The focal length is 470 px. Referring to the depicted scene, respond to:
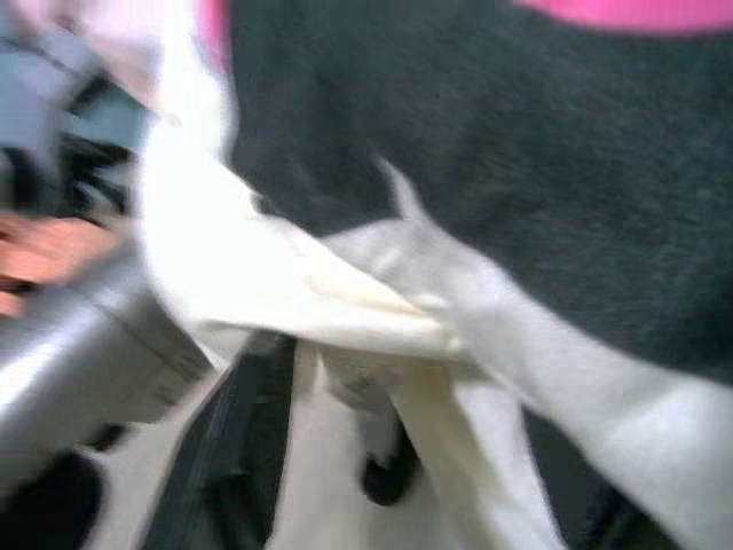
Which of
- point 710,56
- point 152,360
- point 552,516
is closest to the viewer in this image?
point 710,56

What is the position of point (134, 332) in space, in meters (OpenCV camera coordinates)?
(-0.103, 0.029, 0.204)

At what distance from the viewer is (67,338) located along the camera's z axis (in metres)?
0.195

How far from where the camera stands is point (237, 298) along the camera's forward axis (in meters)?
0.105

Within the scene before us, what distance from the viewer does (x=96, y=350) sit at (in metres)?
0.198

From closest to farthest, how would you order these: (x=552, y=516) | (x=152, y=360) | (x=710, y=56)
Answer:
(x=710, y=56), (x=552, y=516), (x=152, y=360)

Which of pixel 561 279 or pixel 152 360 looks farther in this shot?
pixel 152 360

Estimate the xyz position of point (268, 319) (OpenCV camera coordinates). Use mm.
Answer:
(-21, 11, 99)

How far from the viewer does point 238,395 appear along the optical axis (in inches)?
3.14

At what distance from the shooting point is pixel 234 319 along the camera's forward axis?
104 millimetres

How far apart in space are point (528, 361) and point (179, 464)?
0.055 m

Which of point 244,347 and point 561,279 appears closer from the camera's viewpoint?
point 561,279

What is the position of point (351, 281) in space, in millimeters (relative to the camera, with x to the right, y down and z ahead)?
(-3, 3, 89)

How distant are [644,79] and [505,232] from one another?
2.5 cm

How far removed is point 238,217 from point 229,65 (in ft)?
0.120

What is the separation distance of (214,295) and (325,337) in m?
0.032

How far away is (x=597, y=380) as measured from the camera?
0.059 m

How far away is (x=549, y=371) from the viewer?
0.206ft

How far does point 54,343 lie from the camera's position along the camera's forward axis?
0.196 meters

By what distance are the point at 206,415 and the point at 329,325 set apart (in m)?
0.028

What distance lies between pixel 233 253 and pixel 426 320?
5.0 cm

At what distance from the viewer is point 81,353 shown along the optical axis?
196 mm
